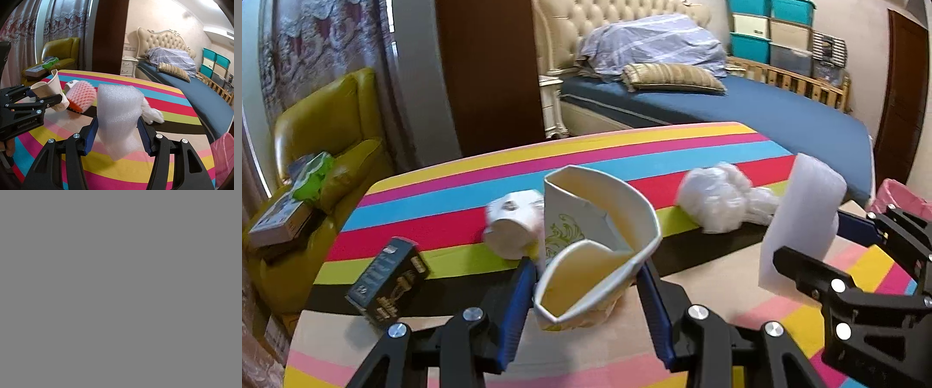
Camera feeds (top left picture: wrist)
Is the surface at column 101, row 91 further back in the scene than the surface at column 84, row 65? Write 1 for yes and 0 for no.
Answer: 0
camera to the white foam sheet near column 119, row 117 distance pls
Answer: approximately 89 mm
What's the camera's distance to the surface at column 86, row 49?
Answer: approximately 1473 mm
